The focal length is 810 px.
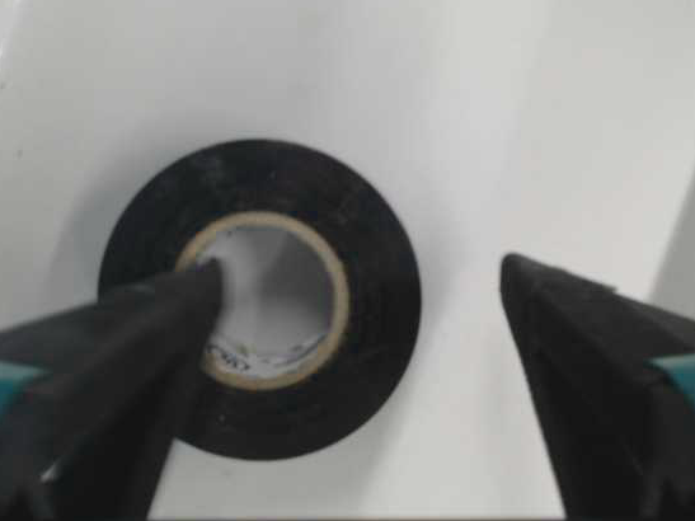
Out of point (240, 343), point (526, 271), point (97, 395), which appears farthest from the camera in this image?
point (240, 343)

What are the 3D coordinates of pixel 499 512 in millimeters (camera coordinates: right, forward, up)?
(36, 191, -59)

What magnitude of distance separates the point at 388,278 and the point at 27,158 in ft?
0.294

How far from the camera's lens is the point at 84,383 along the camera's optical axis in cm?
10.2

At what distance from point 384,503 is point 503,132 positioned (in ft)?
0.298

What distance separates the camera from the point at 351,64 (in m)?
0.184

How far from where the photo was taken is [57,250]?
0.189 metres

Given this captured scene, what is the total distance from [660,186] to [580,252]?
0.024m

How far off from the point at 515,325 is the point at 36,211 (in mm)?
113

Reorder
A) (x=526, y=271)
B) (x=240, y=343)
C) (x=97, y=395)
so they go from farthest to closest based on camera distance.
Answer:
(x=240, y=343) > (x=526, y=271) > (x=97, y=395)

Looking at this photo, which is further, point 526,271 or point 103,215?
point 103,215

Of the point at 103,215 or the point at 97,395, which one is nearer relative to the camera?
the point at 97,395

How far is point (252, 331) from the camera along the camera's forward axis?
0.176 metres

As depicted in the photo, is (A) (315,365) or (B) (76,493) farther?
(A) (315,365)

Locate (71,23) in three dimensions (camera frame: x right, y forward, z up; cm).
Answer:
(-6.4, 18.5, 5.5)

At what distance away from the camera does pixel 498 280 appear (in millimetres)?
170

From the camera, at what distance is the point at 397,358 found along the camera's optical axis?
0.168 meters

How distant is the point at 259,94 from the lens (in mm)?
185

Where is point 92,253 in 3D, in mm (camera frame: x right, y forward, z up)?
(-60, 188, 2)

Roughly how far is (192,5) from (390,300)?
82mm

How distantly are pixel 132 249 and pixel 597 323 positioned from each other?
9.6 centimetres

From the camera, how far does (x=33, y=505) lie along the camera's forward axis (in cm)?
9.0

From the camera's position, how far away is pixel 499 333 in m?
0.188
